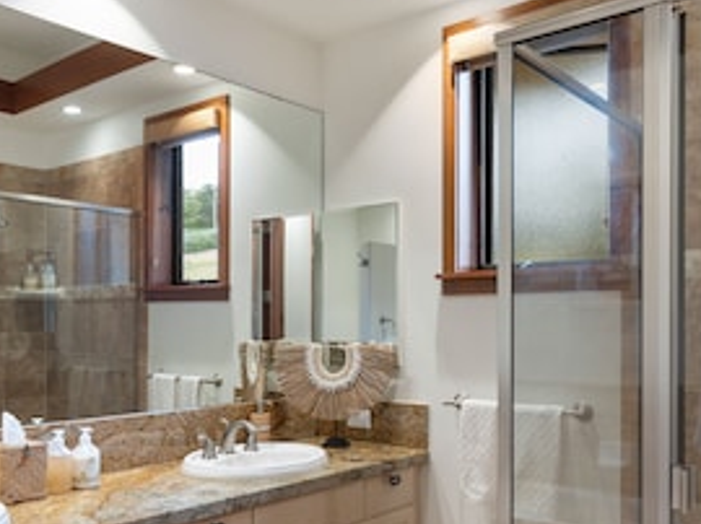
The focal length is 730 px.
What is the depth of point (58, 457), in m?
2.037
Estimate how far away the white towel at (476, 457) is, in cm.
256.6
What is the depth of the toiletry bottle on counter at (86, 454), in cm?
209.8
